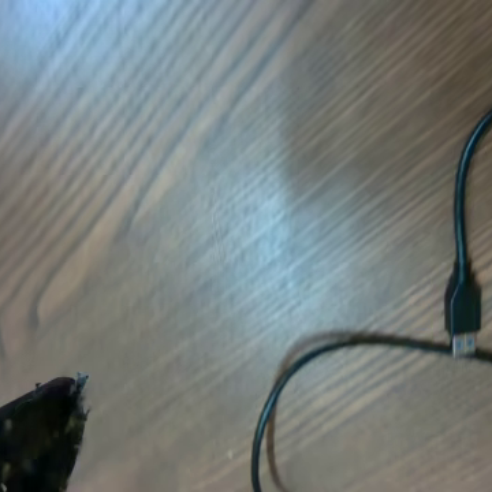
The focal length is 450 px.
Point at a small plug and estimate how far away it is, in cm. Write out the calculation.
Location: (465, 291)
Opposite edges: (446, 310), (480, 310)
Apparent span = 480 - 446 = 34 px
Actual span ≈ 1.7 cm
Distance = focal length × actual span / apparent span = 450 × 1.7 / 34 = 22.5 cm
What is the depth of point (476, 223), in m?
0.212
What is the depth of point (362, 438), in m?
0.260
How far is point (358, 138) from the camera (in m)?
0.207
